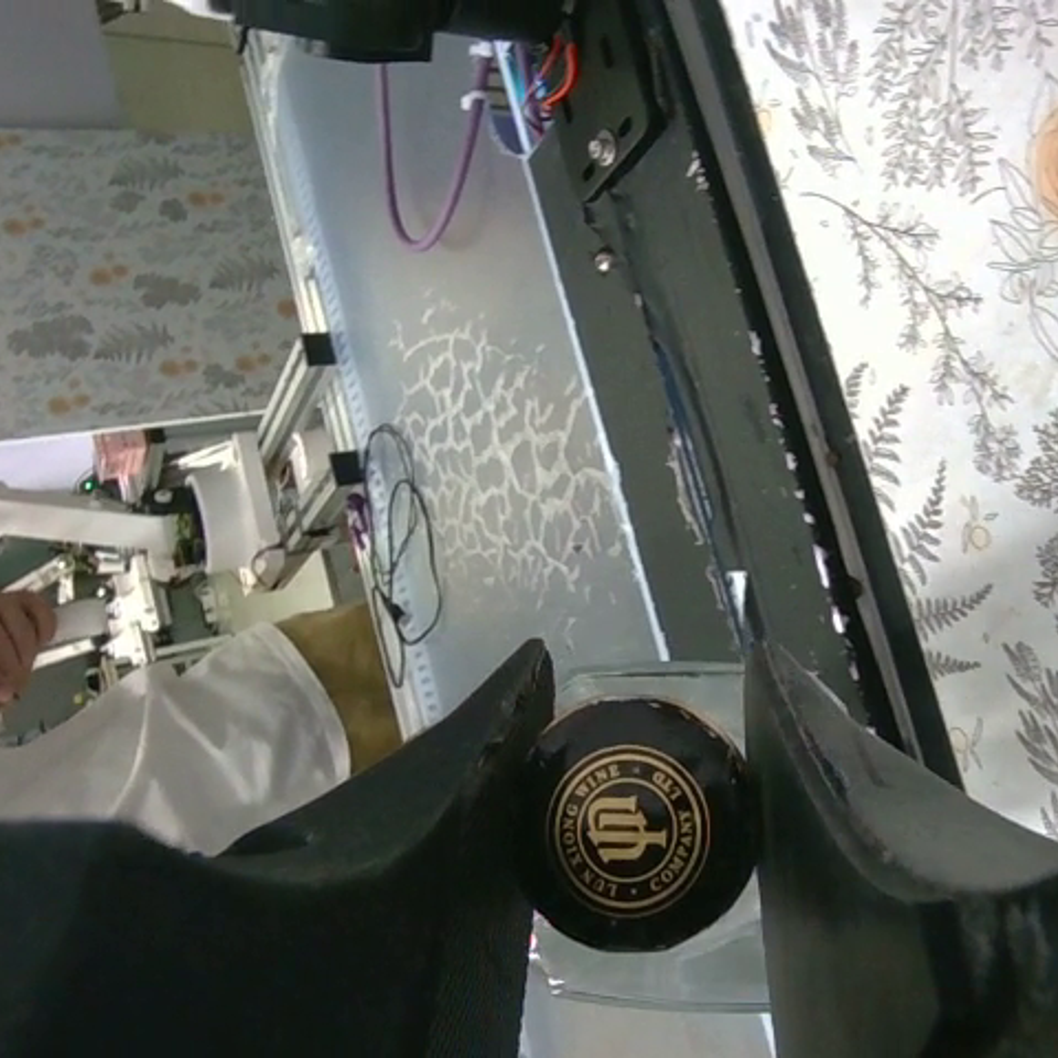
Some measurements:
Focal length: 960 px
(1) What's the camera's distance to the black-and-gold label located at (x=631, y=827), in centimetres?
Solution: Maybe 11.2cm.
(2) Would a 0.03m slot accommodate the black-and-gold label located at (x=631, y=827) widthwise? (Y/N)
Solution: Y
